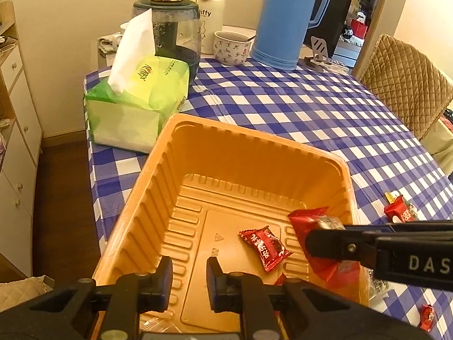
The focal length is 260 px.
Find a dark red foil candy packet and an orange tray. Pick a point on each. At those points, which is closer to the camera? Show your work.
Dark red foil candy packet: at (269, 247), depth ~ 24.5 cm
Orange tray: at (211, 181), depth ~ 30.7 cm
Depths: 24.5 < 30.7
Closer to the camera: dark red foil candy packet
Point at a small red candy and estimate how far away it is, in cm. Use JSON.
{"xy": [398, 209], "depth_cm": 28.5}
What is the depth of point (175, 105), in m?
0.311
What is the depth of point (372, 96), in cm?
59.2
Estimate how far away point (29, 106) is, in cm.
103.5
